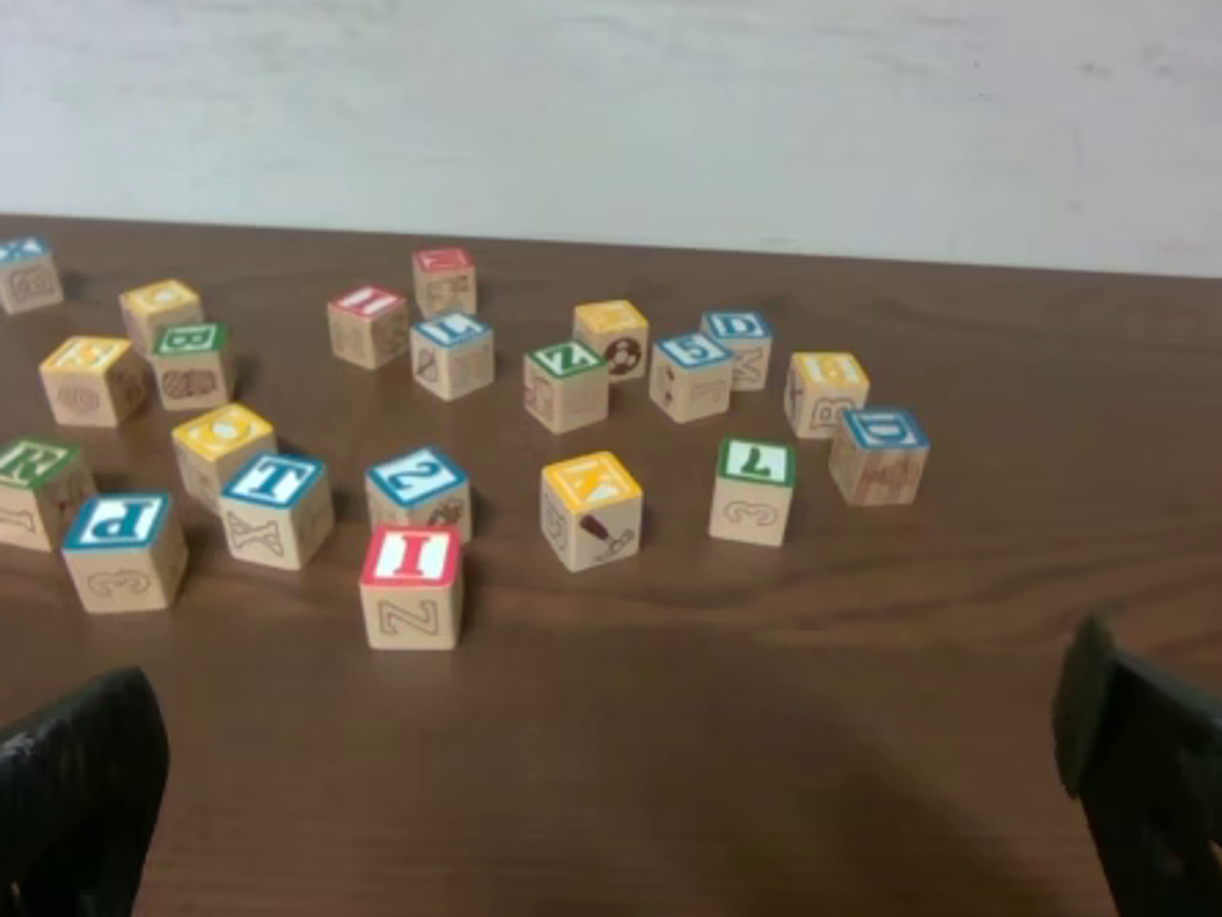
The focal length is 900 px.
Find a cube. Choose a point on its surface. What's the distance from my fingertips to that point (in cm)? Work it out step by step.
Where the fingertips would meet: pixel (597, 746), depth ≈ 9.5 cm
Cube: pixel (593, 499), depth ≈ 32.9 cm
Forward = object depth - fingertip depth = 32.9 - 9.5 = 23.4 cm
Right of the fingertips ≈ -0.2 cm
Down from the fingertips ≈ -0.5 cm
Distance = √(forward² + right² + down²) = √(23.4² + (-0.2)² + (-0.5)²) = 23.4 cm
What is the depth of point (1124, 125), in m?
0.560
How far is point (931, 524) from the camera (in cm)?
37.1
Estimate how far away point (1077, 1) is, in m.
0.524
